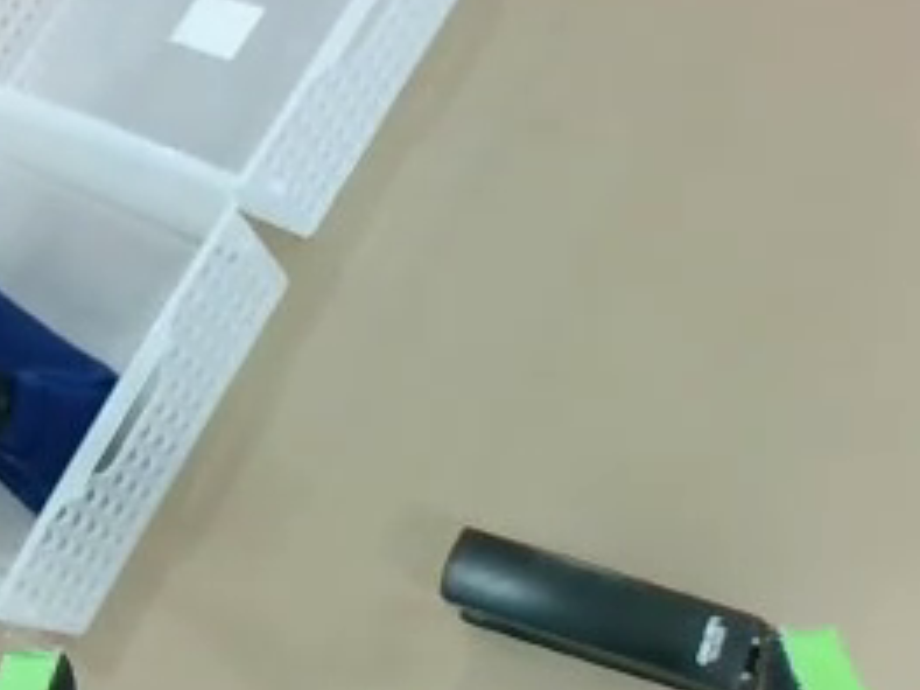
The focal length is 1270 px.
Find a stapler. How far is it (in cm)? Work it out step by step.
Pixel: (606, 618)
Opposite edges: (590, 659), (617, 572)
Apparent size = sqrt((617 - 590)^2 + (659 - 572)^2) = 91 px
True size ≈ 3.2 cm
Distance from the camera = focal length * true size / apparent size = 1270 * 3.2 / 91 = 44.7 cm
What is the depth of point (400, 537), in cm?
51.6
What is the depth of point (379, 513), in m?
0.525
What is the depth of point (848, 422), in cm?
46.2
